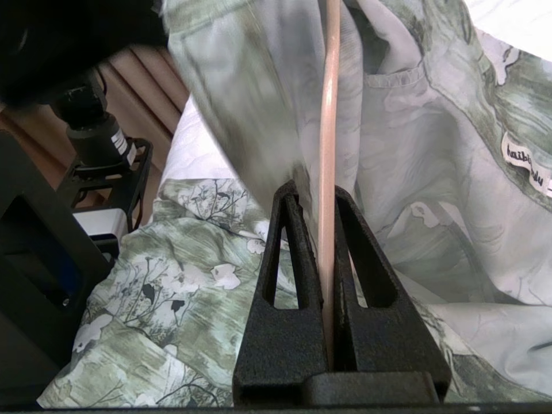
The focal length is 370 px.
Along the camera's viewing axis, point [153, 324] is 0.38 m out.
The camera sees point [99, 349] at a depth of 0.36 m.
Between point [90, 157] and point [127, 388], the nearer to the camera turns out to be point [127, 388].
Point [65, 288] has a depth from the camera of 0.45 m.
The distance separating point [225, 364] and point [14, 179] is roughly 0.26 m.
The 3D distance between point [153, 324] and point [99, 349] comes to 0.05 m.
